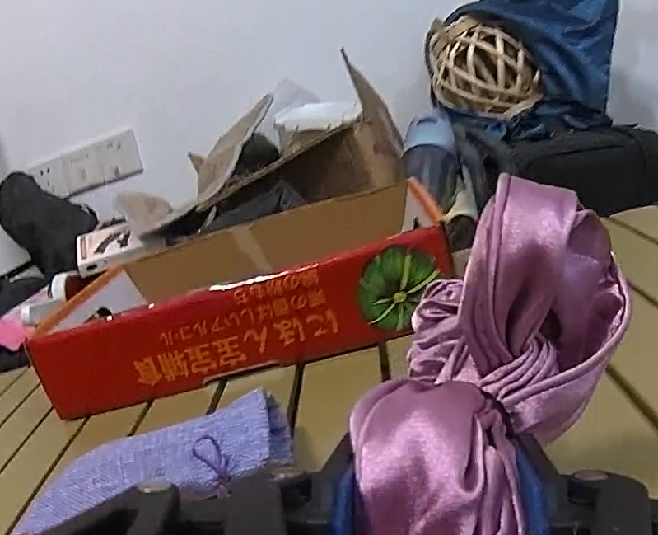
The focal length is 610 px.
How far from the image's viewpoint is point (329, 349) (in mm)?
427

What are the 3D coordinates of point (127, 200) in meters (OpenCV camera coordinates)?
(-0.306, -0.101, 0.885)

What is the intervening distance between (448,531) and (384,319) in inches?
12.51

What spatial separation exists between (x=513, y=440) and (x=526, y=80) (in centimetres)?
92.7

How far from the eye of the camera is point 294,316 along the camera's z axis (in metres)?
0.419

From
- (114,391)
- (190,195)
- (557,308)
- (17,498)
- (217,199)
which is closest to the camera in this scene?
(557,308)

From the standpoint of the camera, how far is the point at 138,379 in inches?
17.30

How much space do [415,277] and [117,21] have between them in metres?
1.008

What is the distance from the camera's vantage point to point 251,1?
3.632 feet

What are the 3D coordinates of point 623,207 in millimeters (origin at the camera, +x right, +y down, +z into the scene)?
(390, -85, 752)

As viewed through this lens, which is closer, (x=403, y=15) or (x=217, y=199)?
(x=217, y=199)

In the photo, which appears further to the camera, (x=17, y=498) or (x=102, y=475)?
(x=17, y=498)

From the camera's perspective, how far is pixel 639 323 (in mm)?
334

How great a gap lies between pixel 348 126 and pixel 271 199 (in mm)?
168

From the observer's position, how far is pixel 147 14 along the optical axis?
1.121 meters

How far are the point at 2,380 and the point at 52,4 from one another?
851mm

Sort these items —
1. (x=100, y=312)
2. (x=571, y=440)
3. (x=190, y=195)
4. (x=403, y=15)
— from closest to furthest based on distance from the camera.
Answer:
(x=571, y=440)
(x=100, y=312)
(x=403, y=15)
(x=190, y=195)

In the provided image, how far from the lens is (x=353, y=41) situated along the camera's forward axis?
111.6 centimetres

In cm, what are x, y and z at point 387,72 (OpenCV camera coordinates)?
(10.2, -37.1, 112.7)

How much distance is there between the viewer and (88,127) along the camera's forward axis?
3.871ft

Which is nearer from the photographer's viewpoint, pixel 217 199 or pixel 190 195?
pixel 217 199

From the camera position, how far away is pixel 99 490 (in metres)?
0.259

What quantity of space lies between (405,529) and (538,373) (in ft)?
0.176
